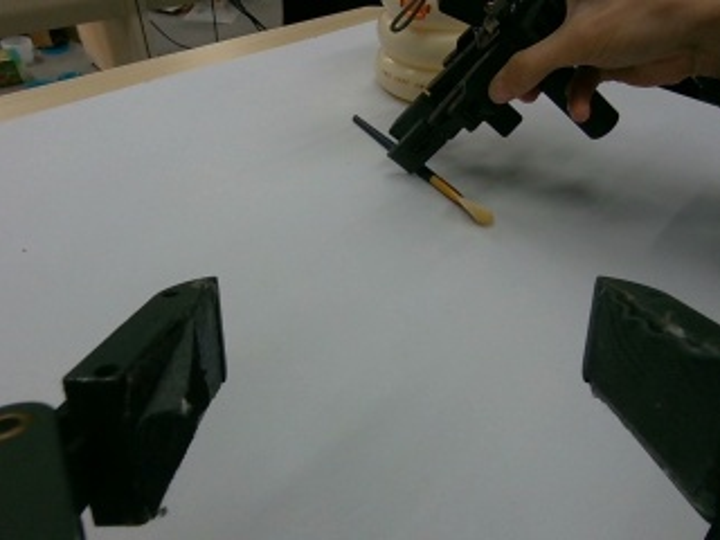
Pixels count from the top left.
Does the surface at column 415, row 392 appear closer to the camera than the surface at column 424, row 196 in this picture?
yes
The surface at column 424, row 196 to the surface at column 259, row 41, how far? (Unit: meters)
Roughly 0.357m.
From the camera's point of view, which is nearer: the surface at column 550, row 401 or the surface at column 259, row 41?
That would be the surface at column 550, row 401.
